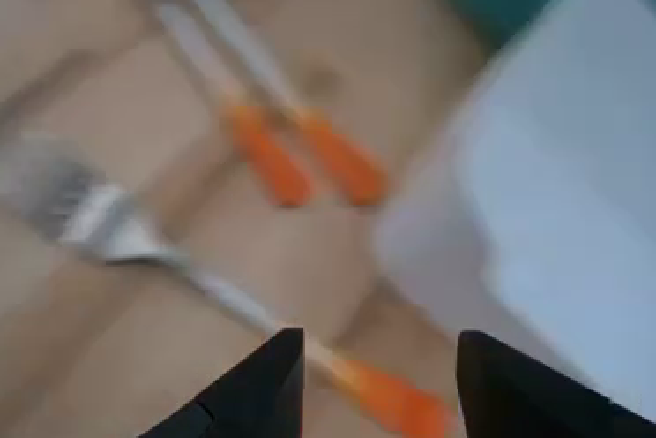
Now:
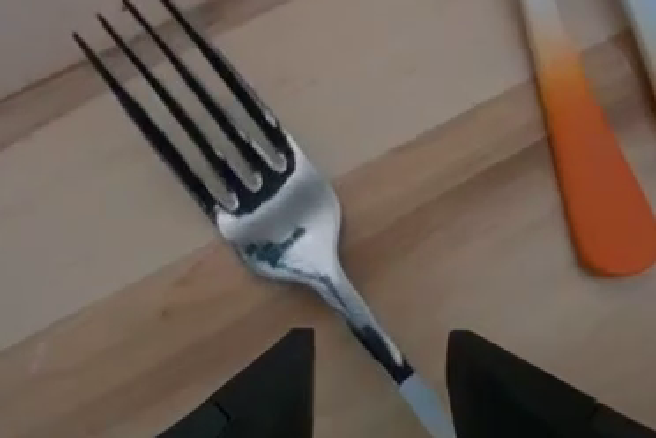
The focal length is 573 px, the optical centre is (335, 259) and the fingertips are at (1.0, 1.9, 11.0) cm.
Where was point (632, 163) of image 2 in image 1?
[284, 151]
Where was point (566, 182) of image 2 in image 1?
[258, 167]
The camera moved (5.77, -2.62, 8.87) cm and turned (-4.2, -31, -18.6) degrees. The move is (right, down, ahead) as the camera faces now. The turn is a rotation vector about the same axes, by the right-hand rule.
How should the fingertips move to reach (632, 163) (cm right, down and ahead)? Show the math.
Same point in image 1: (284, 151)
Lens distortion: small, but there's too little parallax to triangulate reliably
Depth ≈ 12.7 cm
Right of the camera = (x - centre x) × depth / focal length = (632 - 335) × 12.7 / 573 = 6.6 cm
Down from the camera = (y - centre y) × depth / focal length = (163 - 259) × 12.7 / 573 = -2.1 cm
Offset = (right, down, depth) - fingertips = (6.6, -2.1, 12.7) - (1.0, 1.9, 11.0) = (5.6, -4.0, 1.7) cm
Between the fingers? no
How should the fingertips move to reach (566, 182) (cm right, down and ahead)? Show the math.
Same point in image 1: (258, 167)
Lens distortion: small
Corrected for the turn = (258, 167) rotated by (4.2, 31, 18.6) degrees = (625, 145)
Parallax in x = 625 - 566 = 59 px
Pixels from centre = 625 - 335 = 290 px
Depth = (focal length × move right - pixels from centre × move ahead) / parallax = (573 × 5.77 - 290 × 8.87) / 59 = (3306.21 - 2572.3) / 59 = 733.91 / 59 = 12.4 cm
Right of the camera = (x - centre x) × depth / focal length = (566 - 335) × 12.4 / 573 = 5.0 cm
Down from the camera = (y - centre y) × depth / focal length = (182 - 259) × 12.4 / 573 = -1.7 cm
Offset = (right, down, depth) - fingertips = (5.0, -1.7, 12.4) - (1.0, 1.9, 11.0) = (4.0, -3.6, 1.4) cm
Between the fingers? no
